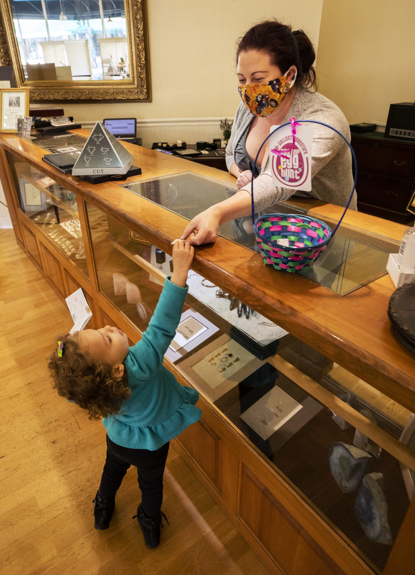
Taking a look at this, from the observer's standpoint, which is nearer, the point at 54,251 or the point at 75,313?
the point at 75,313

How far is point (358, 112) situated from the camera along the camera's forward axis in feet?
14.7

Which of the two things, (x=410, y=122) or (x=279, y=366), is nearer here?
(x=279, y=366)

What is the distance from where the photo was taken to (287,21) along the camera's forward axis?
3.35 meters

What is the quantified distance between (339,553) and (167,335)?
70cm

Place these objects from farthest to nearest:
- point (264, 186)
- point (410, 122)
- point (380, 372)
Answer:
point (410, 122), point (264, 186), point (380, 372)

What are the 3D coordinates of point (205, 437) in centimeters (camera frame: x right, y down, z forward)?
(-1, 57, 140)

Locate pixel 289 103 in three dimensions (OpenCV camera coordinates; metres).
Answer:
(0.28, -0.62, 1.25)

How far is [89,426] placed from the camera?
1858 mm

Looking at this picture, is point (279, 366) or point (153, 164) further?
point (153, 164)

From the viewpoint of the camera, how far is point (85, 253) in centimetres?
198

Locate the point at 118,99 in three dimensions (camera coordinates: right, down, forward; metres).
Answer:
(-0.86, -1.83, 3.59)

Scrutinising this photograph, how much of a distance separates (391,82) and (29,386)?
462 cm

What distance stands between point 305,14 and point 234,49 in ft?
2.31

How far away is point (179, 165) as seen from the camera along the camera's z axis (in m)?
1.86

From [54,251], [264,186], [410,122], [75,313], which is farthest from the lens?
[410,122]

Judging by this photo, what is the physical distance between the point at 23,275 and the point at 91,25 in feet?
7.54

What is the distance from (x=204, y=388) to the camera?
1.39m

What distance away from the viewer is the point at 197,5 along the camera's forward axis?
3316mm

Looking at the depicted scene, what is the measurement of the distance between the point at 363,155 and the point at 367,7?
1.59 meters

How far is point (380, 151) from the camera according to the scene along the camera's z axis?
12.6ft

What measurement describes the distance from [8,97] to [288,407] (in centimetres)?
310

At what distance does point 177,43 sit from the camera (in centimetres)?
345
